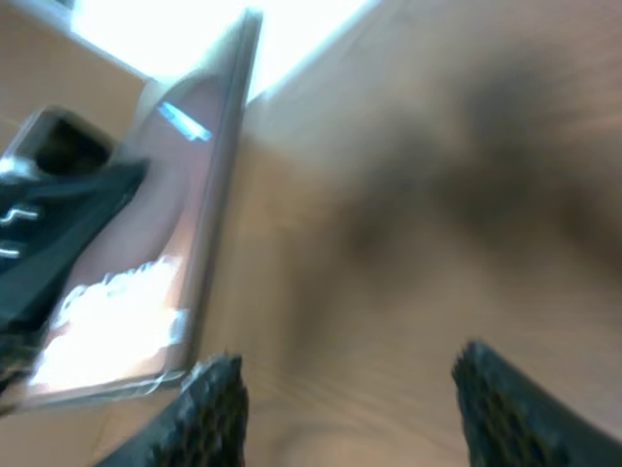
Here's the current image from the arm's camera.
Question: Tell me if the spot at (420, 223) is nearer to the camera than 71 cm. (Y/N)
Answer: Y.

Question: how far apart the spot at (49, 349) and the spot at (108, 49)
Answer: 92.9 cm.

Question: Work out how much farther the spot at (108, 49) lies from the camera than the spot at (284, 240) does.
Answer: 42.2 cm.

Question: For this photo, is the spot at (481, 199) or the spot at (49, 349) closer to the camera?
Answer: The spot at (49, 349).

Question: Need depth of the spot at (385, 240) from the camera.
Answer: 32.8 cm.

